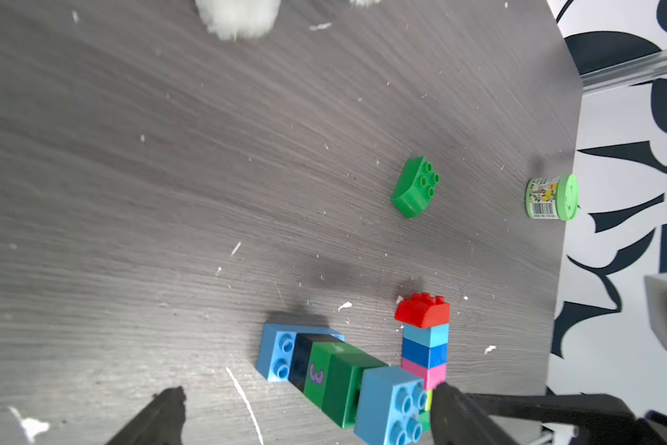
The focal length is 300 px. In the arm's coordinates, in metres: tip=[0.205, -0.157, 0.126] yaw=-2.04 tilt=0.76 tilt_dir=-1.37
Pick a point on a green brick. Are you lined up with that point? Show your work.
Green brick: at (348, 366)
Spot straight below the gripper: (196, 320)
Error right in the picture ≈ 0.062 m
Error up in the picture ≈ -0.019 m
Picture right, in the arm's axes = (cos(yaw), sin(yaw)) = (cos(-2.04), sin(-2.04)) = (-0.452, -0.892)
Picture up, in the arm's axes = (-sin(yaw), cos(yaw)) = (0.892, -0.452)
Move = error right · picture right + error up · picture up = 0.062 · (-0.452, -0.892) + (-0.019) · (0.892, -0.452) = (-0.045, -0.047) m
Target = tip + move = (0.205, -0.157) + (-0.045, -0.047) = (0.160, -0.204) m
Length of the move = √((-0.045)² + (-0.047)²) = 0.065 m
Lined up (within 0.02 m)? 0.065 ≥ 0.02, so no
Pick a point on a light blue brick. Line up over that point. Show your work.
Light blue brick: at (433, 337)
Spot straight below the gripper: (196, 320)
Error right in the picture ≈ 0.213 m
Error up in the picture ≈ -0.044 m
Picture right, in the arm's axes = (cos(yaw), sin(yaw)) = (cos(-2.04), sin(-2.04)) = (-0.452, -0.892)
Picture up, in the arm's axes = (-sin(yaw), cos(yaw)) = (0.892, -0.452)
Move = error right · picture right + error up · picture up = 0.213 · (-0.452, -0.892) + (-0.044) · (0.892, -0.452) = (-0.136, -0.170) m
Target = tip + move = (0.205, -0.157) + (-0.136, -0.170) = (0.069, -0.327) m
Length of the move = √((-0.136)² + (-0.170)²) = 0.218 m
Lined up already (within 0.02 m)? 0.218 ≥ 0.02, so no
